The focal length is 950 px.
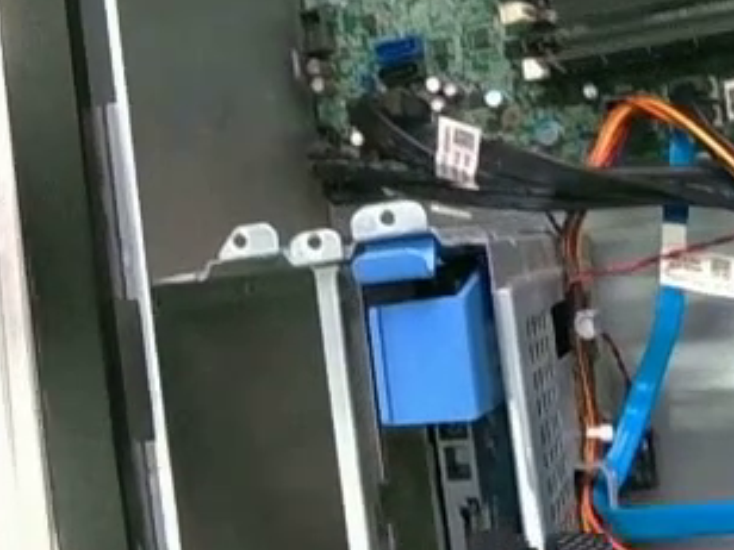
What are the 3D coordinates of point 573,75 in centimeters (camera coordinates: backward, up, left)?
(-32.5, 7.1, -7.3)

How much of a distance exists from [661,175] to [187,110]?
0.444 feet

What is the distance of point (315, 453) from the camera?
0.34m

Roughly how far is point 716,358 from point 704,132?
10.1cm

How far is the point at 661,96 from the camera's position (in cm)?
30.7

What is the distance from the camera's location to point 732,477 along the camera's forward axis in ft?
1.09

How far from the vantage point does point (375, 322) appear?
0.21 metres

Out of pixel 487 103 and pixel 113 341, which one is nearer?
pixel 113 341

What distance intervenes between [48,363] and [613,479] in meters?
0.15

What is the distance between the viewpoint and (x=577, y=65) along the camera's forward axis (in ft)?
1.01

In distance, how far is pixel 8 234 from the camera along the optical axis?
44.7cm

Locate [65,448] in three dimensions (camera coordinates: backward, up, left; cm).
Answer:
(-22.1, -3.8, 6.6)

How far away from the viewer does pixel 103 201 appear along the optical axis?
0.22m

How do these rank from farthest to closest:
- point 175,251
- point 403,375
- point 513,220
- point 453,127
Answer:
1. point 513,220
2. point 453,127
3. point 175,251
4. point 403,375

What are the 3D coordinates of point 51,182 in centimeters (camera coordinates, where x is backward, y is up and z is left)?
(-21.8, 2.1, 7.0)

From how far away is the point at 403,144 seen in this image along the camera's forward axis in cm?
28.5

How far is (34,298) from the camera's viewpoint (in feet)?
0.73

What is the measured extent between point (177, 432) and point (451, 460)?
0.09 metres

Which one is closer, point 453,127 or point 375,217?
point 375,217

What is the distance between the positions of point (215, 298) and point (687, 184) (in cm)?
14.4

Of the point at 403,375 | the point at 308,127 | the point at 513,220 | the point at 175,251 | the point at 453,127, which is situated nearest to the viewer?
the point at 403,375

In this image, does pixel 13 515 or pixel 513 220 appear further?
pixel 13 515

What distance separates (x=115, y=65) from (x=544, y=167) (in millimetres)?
118
